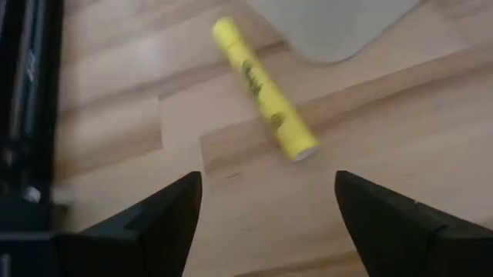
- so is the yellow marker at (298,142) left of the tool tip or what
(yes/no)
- No.
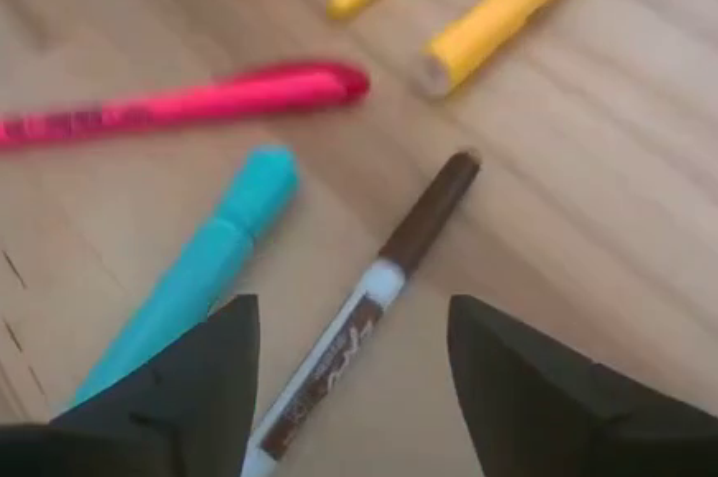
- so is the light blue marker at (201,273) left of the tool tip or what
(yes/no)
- Yes.
